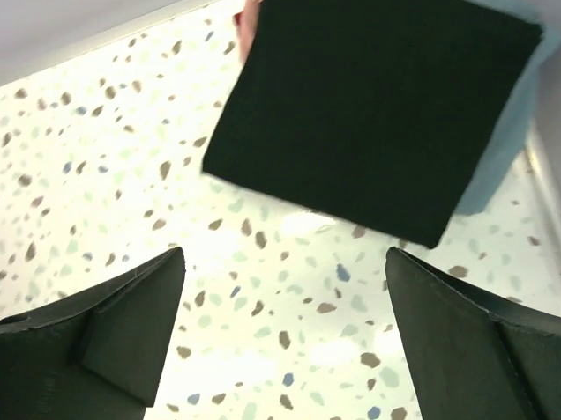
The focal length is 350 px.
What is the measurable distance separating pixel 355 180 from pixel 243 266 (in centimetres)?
17.6

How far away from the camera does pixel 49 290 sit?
1.552 ft

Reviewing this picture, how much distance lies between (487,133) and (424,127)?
0.175ft

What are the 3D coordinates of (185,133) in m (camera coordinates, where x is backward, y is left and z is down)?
(-0.449, 0.122, -0.098)

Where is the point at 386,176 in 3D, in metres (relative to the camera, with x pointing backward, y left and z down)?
(-0.321, -0.099, -0.031)

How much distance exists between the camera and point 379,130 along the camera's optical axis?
0.321 meters

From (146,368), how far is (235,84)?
297 mm

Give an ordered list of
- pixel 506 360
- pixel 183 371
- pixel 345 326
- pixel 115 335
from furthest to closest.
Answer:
pixel 183 371 → pixel 345 326 → pixel 115 335 → pixel 506 360

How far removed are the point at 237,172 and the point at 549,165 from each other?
32.2 cm

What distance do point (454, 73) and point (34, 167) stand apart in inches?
21.30

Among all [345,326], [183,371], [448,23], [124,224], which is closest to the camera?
[448,23]

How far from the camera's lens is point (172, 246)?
44.0 cm

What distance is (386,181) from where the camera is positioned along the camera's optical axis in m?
0.321

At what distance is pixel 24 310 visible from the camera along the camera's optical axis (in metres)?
0.479

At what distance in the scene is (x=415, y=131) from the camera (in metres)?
0.313

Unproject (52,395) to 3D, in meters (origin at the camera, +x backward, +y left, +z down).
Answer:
(-0.068, 0.045, 0.037)

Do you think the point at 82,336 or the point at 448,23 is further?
the point at 448,23

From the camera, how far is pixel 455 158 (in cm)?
30.6

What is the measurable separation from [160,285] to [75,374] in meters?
0.048

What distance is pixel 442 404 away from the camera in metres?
0.095

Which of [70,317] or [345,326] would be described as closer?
[70,317]

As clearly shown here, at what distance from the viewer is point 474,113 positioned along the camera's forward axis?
0.992ft

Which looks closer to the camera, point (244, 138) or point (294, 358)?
point (244, 138)
